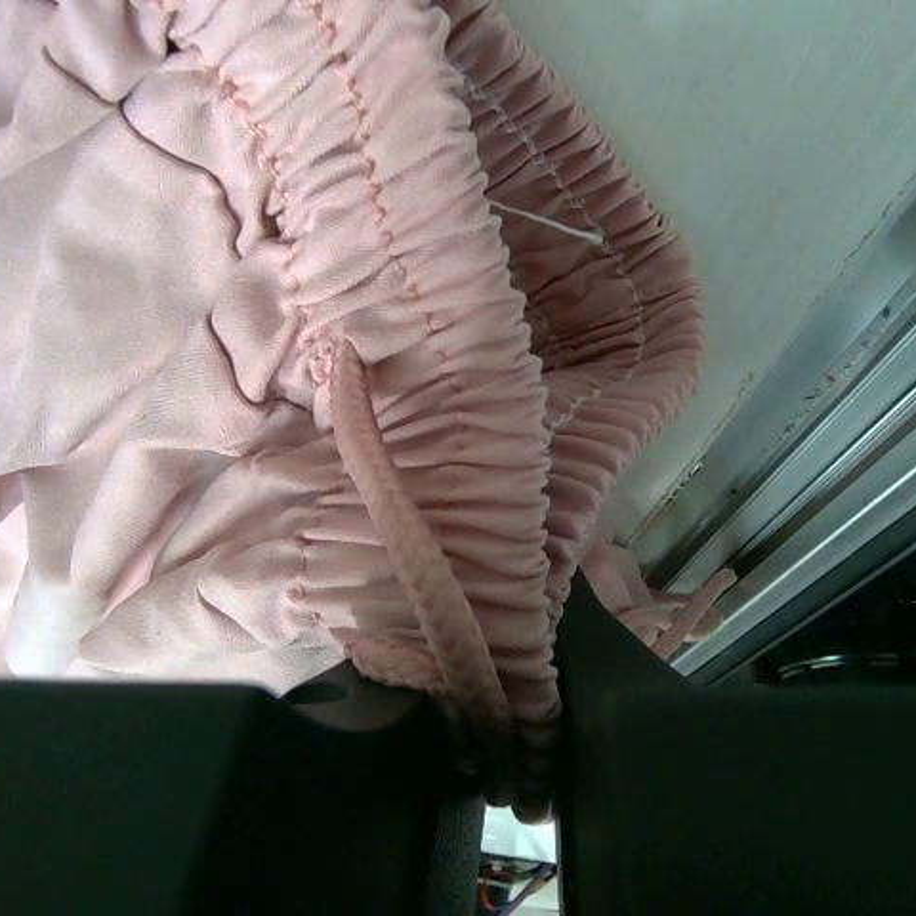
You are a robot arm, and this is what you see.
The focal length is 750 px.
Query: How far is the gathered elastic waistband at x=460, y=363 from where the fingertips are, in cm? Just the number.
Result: 6
